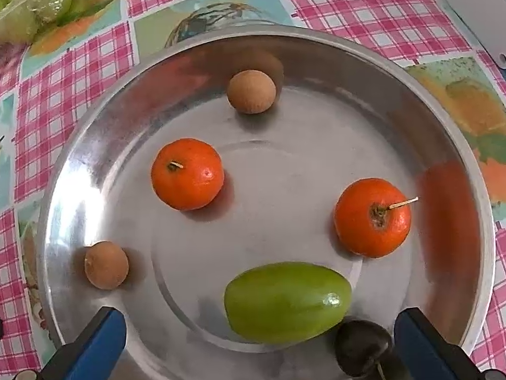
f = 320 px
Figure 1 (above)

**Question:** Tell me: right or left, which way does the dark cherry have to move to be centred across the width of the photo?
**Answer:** left

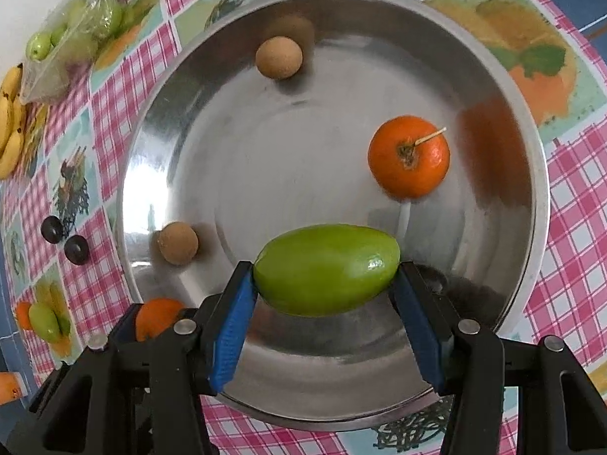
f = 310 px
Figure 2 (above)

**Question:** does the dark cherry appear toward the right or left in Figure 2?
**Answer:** left

